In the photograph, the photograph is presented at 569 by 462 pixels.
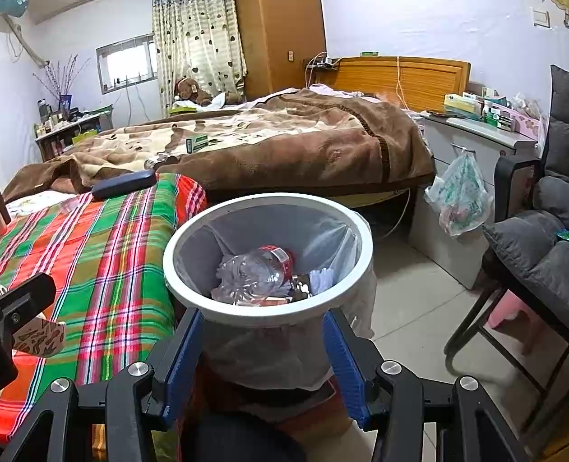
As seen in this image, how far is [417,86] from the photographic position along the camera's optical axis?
1188 millimetres

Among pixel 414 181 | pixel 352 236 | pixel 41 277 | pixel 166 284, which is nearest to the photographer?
pixel 41 277

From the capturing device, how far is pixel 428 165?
2.907 feet

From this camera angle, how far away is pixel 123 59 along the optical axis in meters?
2.070

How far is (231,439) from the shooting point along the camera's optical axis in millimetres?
191

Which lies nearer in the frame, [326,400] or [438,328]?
[326,400]

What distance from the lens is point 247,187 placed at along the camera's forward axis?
30.89 inches

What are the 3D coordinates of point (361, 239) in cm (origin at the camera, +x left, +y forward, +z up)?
(-8.6, 30.4, -0.8)

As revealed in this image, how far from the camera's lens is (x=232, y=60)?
2.384 m

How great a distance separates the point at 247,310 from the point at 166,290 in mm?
104

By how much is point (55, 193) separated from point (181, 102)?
6.445ft

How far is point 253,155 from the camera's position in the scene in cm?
79.0

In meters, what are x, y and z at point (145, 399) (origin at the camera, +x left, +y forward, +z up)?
(0.039, 0.061, -0.048)

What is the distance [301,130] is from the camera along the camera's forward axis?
1.095 m

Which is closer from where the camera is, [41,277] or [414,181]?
[41,277]

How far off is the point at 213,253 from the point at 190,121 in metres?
1.606

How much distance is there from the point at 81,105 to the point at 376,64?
267.5cm
